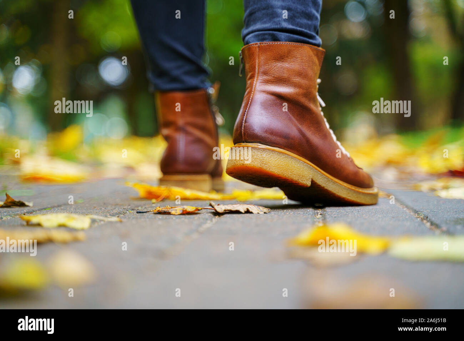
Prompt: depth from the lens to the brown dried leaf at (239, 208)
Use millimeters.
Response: 738 millimeters.

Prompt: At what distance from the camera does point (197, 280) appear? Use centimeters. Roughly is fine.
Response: Depth: 51 centimeters.

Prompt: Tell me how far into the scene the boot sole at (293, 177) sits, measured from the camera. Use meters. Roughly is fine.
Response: 0.75 meters.

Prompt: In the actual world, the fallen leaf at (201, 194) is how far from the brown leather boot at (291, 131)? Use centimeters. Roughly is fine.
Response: Approximately 18 centimeters.

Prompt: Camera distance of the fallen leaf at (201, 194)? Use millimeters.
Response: About 888 millimeters from the camera.

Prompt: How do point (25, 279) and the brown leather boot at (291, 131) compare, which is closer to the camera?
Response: It looks like point (25, 279) is nearer.

